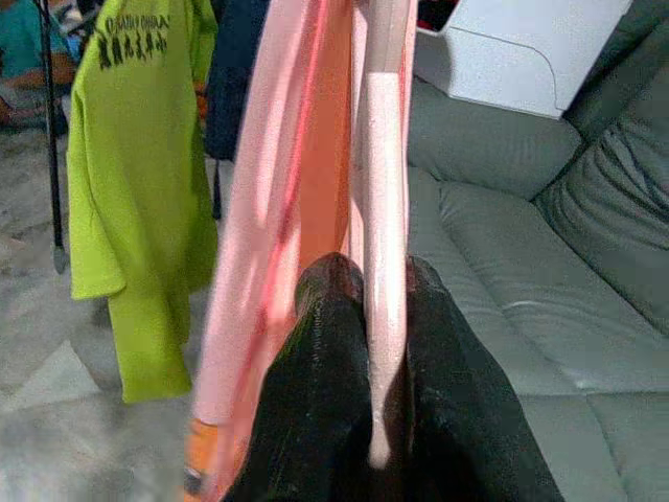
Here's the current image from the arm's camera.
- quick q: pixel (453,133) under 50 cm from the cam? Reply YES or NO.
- NO
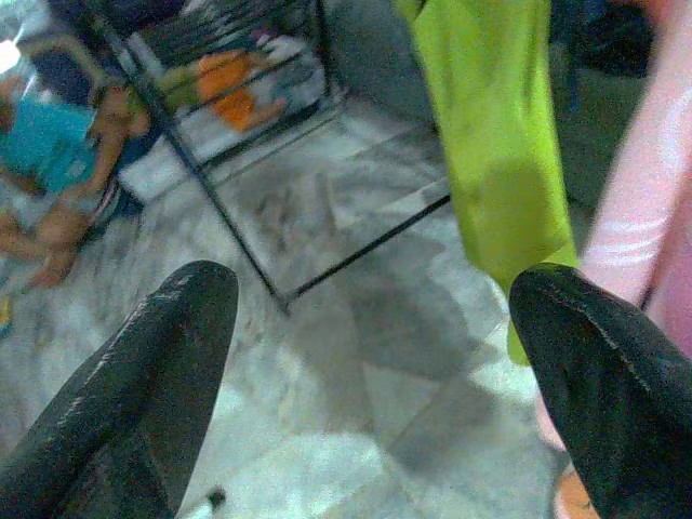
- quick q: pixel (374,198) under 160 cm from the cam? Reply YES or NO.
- YES
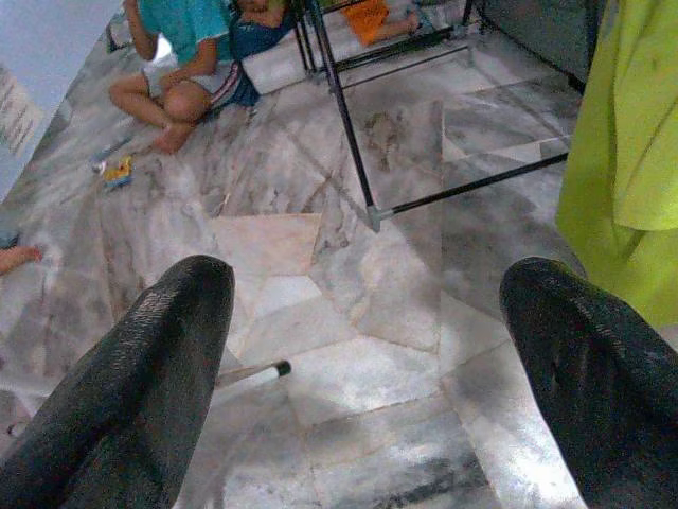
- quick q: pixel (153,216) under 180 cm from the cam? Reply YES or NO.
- YES
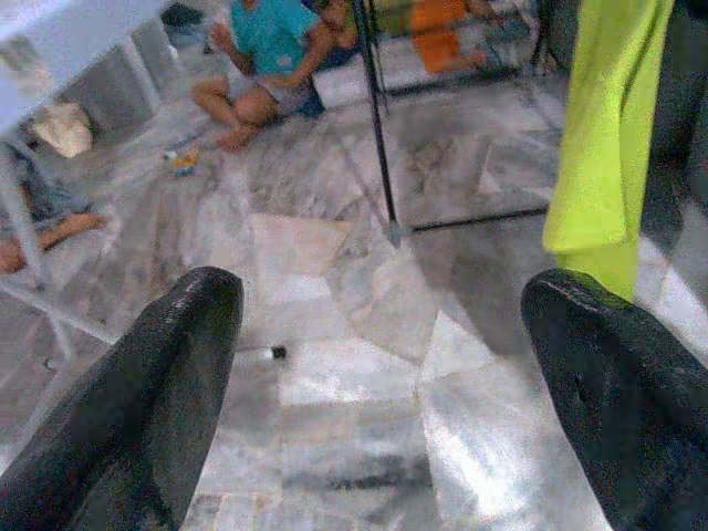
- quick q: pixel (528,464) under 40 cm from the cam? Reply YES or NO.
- NO
